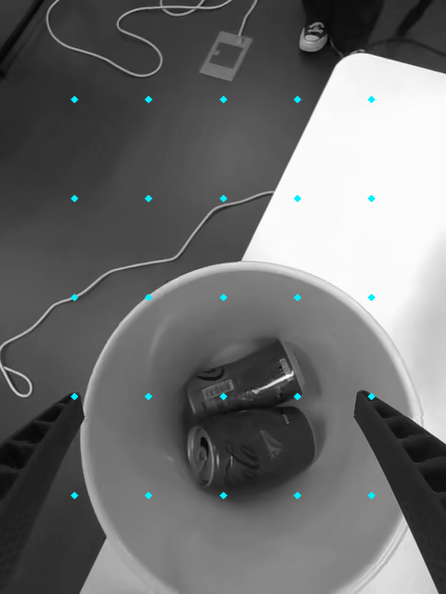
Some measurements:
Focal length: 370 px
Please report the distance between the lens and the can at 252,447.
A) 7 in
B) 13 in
B

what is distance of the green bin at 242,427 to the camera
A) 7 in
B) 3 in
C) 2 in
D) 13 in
D

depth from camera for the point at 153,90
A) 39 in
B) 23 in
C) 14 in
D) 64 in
D

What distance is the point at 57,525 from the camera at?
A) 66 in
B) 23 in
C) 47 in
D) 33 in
C

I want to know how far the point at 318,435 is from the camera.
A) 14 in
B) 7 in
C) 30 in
A

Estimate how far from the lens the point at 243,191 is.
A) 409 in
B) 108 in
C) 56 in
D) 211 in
C

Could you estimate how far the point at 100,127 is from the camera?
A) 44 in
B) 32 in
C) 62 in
C

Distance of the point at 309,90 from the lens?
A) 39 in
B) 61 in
B

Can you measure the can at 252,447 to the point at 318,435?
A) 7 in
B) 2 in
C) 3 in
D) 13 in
C

